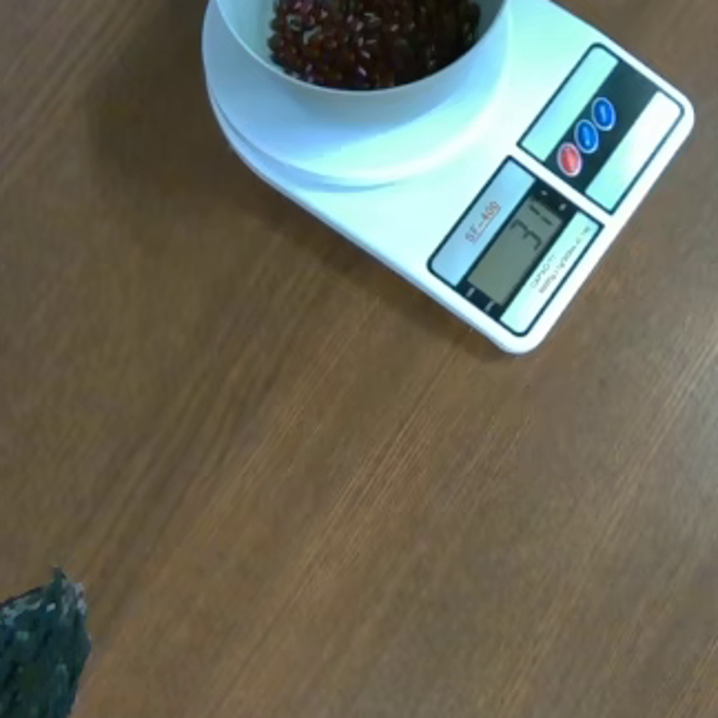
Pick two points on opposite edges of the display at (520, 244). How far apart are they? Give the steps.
Physical size ≈ 5.2 cm
Opposite edges: (484, 294), (548, 207)
Size in the image = √((548 - 484)² + (294 - 207)²) = 108 px
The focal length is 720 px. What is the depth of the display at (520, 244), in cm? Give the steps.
Depth = focal length · physical size / size in the image = 720 · 5.2 / 108 = 34.7 cm
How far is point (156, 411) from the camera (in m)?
0.33
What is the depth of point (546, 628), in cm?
31.5
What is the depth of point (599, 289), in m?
0.34
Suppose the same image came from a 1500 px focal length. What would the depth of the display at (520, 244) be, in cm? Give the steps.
Depth = focal length · physical size / size in the image = 1500 · 5.2 / 108 = 72.2 cm
